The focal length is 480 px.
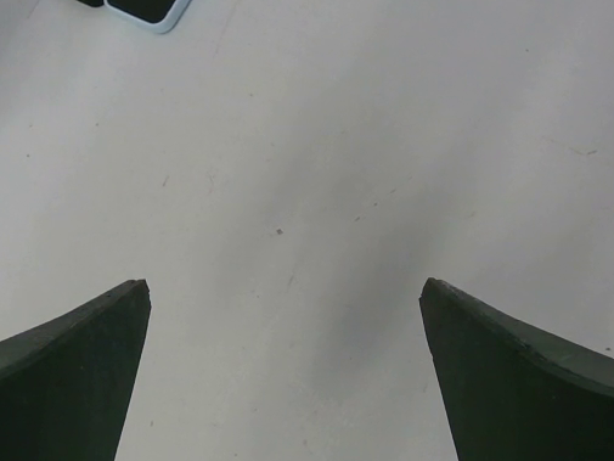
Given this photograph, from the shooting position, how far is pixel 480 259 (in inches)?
12.54

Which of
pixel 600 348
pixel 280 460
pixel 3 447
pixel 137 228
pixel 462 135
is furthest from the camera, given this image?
pixel 137 228

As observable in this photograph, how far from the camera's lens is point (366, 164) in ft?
1.142

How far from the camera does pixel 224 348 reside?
34.2 centimetres

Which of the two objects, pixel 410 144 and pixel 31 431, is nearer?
pixel 31 431

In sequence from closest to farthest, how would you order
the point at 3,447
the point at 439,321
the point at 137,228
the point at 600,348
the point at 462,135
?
the point at 3,447
the point at 439,321
the point at 600,348
the point at 462,135
the point at 137,228

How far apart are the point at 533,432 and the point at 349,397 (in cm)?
24.6

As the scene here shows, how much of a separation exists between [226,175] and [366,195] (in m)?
0.110

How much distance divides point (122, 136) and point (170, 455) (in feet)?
0.841

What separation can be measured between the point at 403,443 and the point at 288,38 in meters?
0.311

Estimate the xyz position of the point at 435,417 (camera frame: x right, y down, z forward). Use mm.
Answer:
(82, 119, 304)

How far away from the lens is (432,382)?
1.013 ft

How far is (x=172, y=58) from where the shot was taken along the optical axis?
1.323ft

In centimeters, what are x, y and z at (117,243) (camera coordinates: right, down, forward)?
(-15.3, 1.1, 37.8)

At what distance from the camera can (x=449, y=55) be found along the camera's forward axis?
35.2 centimetres

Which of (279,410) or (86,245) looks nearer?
(279,410)

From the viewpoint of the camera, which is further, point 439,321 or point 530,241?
point 530,241

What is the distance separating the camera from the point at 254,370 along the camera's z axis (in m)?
0.334

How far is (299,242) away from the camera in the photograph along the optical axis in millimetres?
347

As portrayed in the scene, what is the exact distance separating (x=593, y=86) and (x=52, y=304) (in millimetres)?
434

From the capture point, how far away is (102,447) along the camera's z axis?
0.366 feet

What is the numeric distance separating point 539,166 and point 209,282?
245 mm

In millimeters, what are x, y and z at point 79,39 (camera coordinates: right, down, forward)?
(-210, -177, 430)
